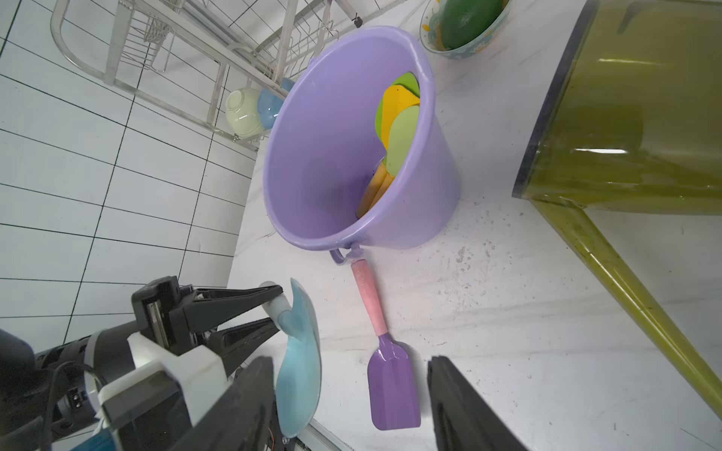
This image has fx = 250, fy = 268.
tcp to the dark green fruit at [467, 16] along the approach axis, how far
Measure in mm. 327 millimeters
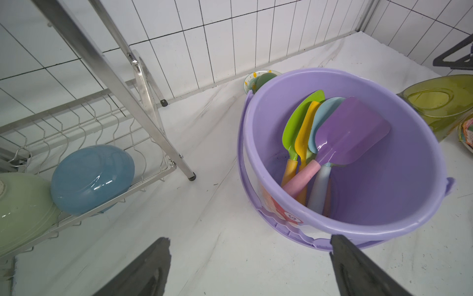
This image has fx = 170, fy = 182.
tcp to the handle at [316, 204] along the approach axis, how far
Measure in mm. 131 millimeters
